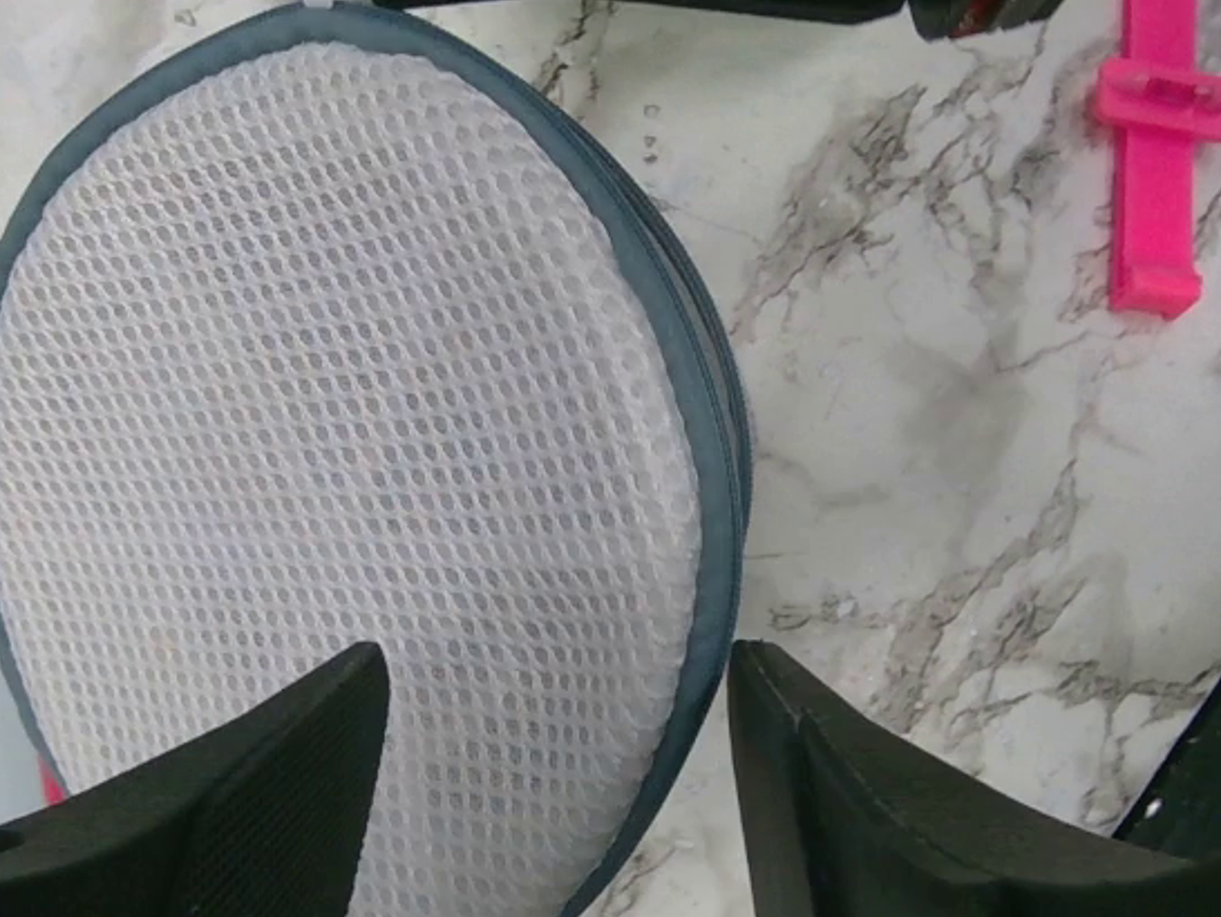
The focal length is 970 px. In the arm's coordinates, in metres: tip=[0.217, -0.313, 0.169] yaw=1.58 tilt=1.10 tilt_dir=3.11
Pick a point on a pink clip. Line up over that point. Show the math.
Pink clip: pixel (1170, 108)
Where the gripper would land: (556, 660)
Offset right in the picture ≈ 0.225 m
Offset up in the picture ≈ 0.211 m
Picture right, in the arm's axes = (cos(yaw), sin(yaw)) = (cos(1.58), sin(1.58)) = (-0.009, 1.000)
Picture up, in the arm's axes = (-sin(yaw), cos(yaw)) = (-1.000, -0.009)
Move = offset right × picture right + offset up × picture up = 0.225 × (-0.009, 1.000) + 0.211 × (-1.000, -0.009) = (-0.213, 0.223) m
Target = tip + move = (0.217, -0.313) + (-0.213, 0.223) = (0.004, -0.090) m
Length of the move = √((-0.213)² + 0.223²) = 0.308 m
Lined up before the move (within 0.02 m)? 0.308 ≥ 0.02, so no
